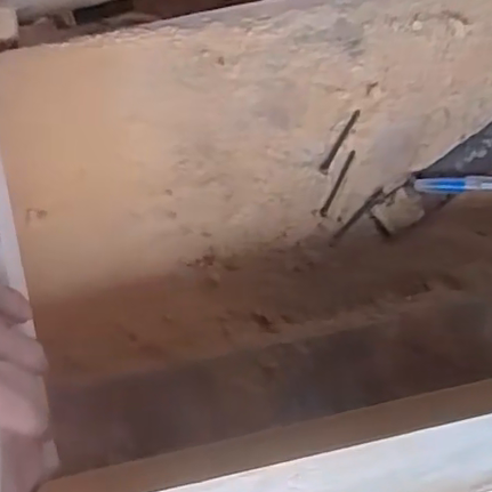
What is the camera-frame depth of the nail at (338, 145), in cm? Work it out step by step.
Opposite edges: (358, 108), (320, 173)
Real span across the view ≈ 4.9 cm
Apparent span = √((358 - 320)² + (173 - 108)²) = 75 px
Focal length ≈ 650 px
Distance from the camera = focal length · real span / apparent span = 650 · 4.9 / 75 = 42.5 cm
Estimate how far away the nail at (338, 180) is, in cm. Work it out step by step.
Opposite edges: (355, 150), (321, 217)
Real span across the view ≈ 4.9 cm
Apparent span = √((355 - 321)² + (217 - 150)²) = 75 px
Distance from the camera = focal length · real span / apparent span = 650 · 4.9 / 75 = 42.5 cm
